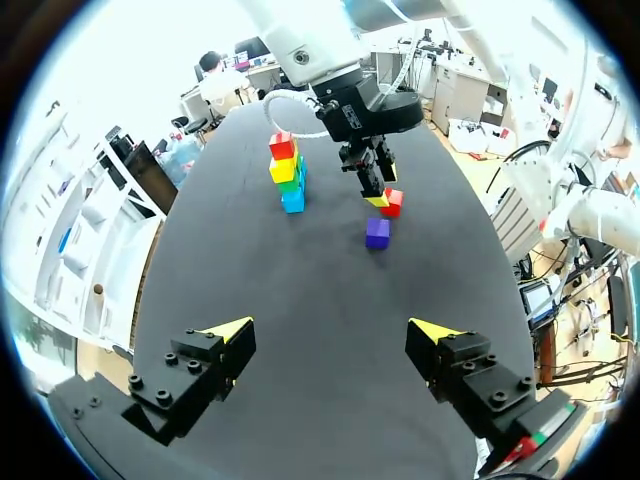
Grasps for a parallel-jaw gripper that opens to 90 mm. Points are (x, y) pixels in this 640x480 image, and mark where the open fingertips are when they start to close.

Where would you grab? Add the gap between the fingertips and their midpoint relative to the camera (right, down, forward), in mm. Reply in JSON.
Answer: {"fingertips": [[359, 234], [394, 239]], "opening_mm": 50, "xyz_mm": [68, -11, 298]}

